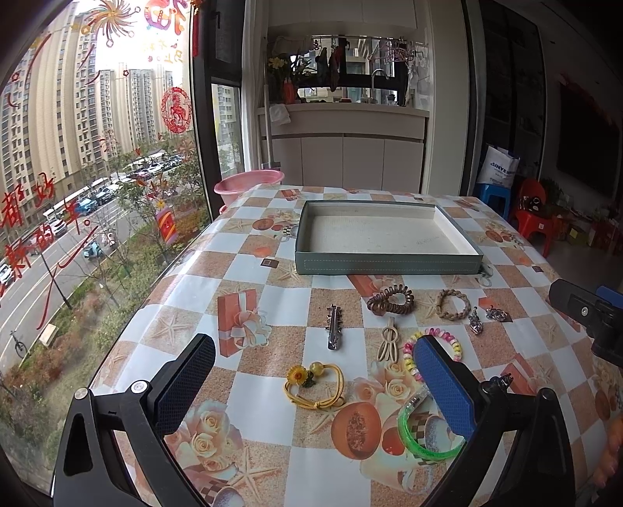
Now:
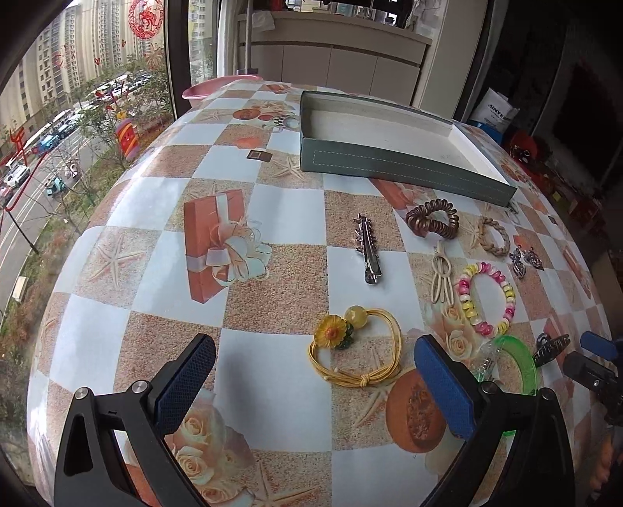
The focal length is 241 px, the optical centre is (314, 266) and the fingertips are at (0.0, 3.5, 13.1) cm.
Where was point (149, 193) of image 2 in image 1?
[193, 287]
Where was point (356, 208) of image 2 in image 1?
[333, 299]
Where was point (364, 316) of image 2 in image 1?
[321, 368]
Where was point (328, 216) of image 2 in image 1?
[311, 307]
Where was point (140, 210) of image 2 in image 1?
[188, 298]
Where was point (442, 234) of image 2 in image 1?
[397, 312]
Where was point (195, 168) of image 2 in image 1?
[225, 271]
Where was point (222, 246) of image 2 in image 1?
[241, 326]
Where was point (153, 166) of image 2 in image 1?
[195, 267]
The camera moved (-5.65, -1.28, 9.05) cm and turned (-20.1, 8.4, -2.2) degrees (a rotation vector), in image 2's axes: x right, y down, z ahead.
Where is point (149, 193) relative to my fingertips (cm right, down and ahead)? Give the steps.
In image 1: (193, 287)
Lens distortion: too large to triangulate
Estimated depth ≈ 17.4 cm
Right of the camera ≈ -15.0 cm
Down from the camera ≈ -6.7 cm
Offset = (right, down, depth) - fingertips = (-15.0, -6.7, 17.4) - (0.0, 3.5, 13.1) = (-15.0, -10.2, 4.3) cm
Between the fingers? no
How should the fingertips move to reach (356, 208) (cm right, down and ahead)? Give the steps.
In image 1: (333, 299)
Lens distortion: small
Corrected for the turn = (333, 299) rotated by (20.1, -8.4, 2.2) degrees = (298, 213)
Shift in x = 298 - 356 = -58 px
Pixels from centre = 298 - 314 = -16 px
Depth = (focal length × move right - pixels from centre × move ahead) / shift = (241 × (-5.65) - (-16) × 9.05) / (-58) = (-1361.65 - (-144.8)) / (-58) = -1216.85 / (-58) = 21.0 cm
Right of the camera ≈ 3.8 cm
Down from the camera ≈ -5.2 cm
Offset = (right, down, depth) - fingertips = (3.8, -5.2, 21.0) - (0.0, 3.5, 13.1) = (3.8, -8.7, 7.9) cm
Between the fingers? no
